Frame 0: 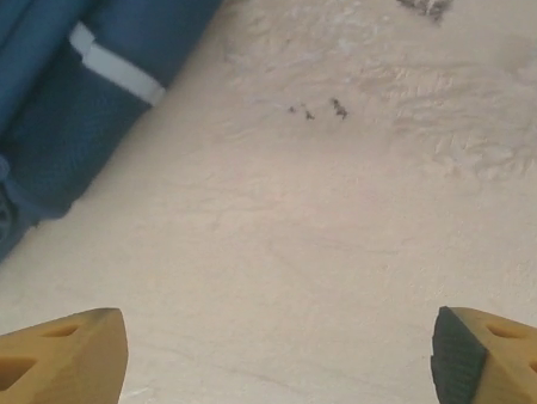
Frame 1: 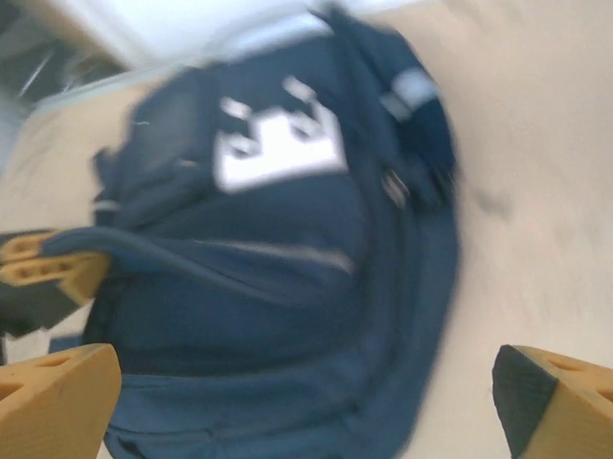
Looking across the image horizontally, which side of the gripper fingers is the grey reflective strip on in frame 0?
left

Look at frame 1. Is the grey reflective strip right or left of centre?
right

